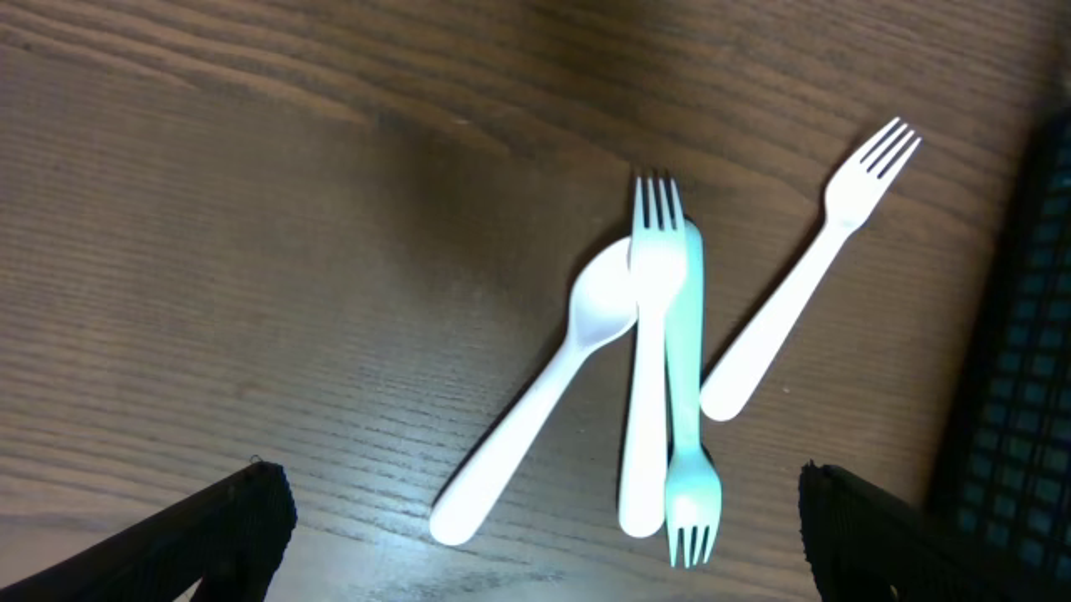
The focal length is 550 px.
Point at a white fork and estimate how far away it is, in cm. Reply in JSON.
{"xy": [864, 176], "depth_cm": 25.4}
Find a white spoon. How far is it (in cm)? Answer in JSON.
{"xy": [604, 298], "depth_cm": 23.8}
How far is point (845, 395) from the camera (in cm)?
26.0
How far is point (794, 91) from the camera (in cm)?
25.4
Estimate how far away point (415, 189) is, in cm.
23.7
